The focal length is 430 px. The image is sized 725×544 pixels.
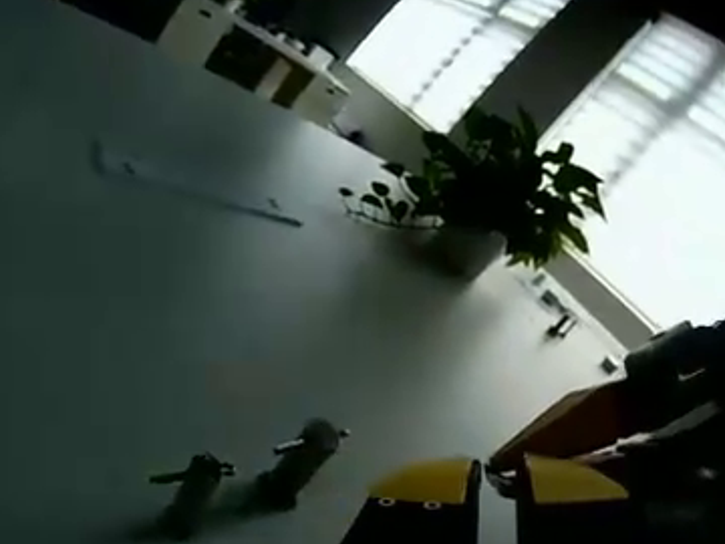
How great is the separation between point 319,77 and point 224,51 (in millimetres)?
1329

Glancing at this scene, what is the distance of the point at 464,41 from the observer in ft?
10.063

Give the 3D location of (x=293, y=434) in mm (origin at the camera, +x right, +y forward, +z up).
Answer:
(-53, 279, -110)

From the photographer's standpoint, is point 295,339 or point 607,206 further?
point 607,206

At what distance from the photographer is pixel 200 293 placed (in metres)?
0.339

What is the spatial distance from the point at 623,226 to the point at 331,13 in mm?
4065

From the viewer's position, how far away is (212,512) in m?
0.194

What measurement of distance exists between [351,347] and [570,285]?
6.993 ft

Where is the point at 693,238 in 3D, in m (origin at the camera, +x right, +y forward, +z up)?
(1.748, 1.772, 0.189)

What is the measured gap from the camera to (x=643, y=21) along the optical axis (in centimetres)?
201.8

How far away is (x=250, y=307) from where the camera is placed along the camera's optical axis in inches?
14.54

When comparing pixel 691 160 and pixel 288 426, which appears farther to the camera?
pixel 691 160

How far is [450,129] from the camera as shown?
294.6cm

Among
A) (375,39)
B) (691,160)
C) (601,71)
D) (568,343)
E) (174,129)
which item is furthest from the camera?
(375,39)

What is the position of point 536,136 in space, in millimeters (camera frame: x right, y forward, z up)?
(343, 783, 282)

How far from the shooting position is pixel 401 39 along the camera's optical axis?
3540mm

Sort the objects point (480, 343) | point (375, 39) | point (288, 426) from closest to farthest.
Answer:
point (288, 426) < point (480, 343) < point (375, 39)

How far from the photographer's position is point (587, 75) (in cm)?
226.1

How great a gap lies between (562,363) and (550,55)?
2.498 meters

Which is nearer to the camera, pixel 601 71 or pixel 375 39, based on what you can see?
pixel 601 71

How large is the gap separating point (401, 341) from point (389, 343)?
0.025m

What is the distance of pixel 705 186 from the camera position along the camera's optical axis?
1741 millimetres

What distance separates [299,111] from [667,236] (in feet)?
8.660
